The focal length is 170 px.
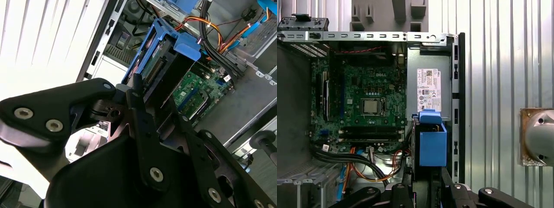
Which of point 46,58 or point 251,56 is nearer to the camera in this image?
point 251,56

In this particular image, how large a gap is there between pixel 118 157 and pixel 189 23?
15.80 inches

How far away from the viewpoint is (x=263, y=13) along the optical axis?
0.32 metres

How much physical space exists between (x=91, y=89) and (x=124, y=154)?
0.04m

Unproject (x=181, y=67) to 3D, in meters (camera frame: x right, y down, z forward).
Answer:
(0.033, -0.027, 0.128)

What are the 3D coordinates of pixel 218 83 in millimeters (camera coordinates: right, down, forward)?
(216, -51, 456)

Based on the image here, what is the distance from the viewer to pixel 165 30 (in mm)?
136

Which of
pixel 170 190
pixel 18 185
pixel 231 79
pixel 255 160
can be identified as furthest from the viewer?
pixel 18 185

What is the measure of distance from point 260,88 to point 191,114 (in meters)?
0.16

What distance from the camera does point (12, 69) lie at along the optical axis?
474 mm

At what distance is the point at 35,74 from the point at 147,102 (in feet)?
1.51

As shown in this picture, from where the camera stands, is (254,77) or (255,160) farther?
(255,160)

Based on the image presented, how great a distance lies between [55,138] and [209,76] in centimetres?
43.4

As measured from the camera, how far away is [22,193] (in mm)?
2070

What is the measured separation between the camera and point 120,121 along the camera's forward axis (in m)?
0.11

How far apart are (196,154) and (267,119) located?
0.33 m

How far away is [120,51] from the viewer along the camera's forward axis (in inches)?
13.61

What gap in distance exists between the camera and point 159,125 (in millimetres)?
135

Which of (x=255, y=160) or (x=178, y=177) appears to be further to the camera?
(x=255, y=160)

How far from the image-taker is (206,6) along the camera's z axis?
0.955 ft

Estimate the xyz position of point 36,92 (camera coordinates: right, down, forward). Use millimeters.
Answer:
(-47, -5, 78)

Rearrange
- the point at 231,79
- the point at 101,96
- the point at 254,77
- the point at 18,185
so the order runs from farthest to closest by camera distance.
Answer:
the point at 18,185 → the point at 254,77 → the point at 231,79 → the point at 101,96

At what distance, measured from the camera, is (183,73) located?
0.13 m
